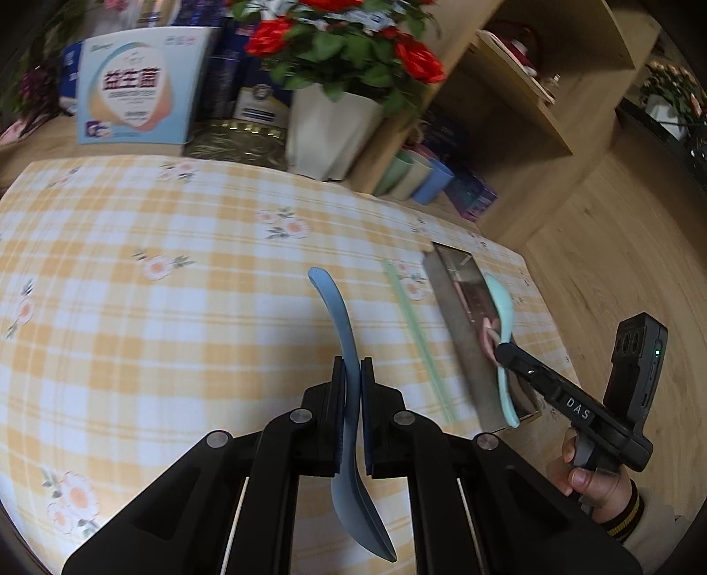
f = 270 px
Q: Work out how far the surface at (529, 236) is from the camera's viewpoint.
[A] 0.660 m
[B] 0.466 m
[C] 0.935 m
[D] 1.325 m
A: [A] 0.660 m
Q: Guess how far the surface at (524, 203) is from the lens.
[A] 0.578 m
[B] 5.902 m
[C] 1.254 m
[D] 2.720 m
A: [A] 0.578 m
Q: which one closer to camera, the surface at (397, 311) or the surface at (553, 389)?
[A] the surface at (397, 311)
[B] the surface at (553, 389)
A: [B] the surface at (553, 389)
